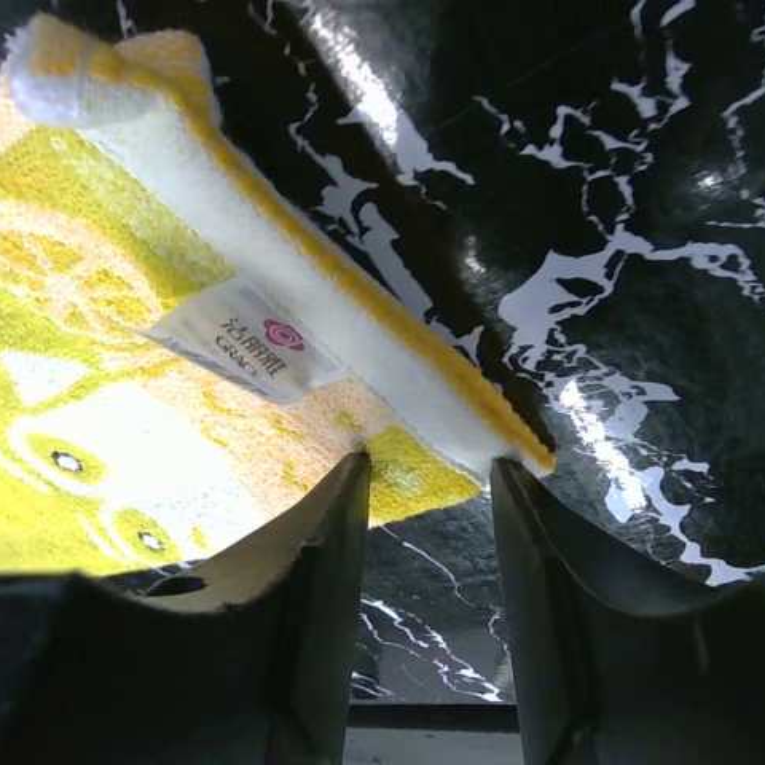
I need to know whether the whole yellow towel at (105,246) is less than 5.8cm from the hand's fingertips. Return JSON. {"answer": false}
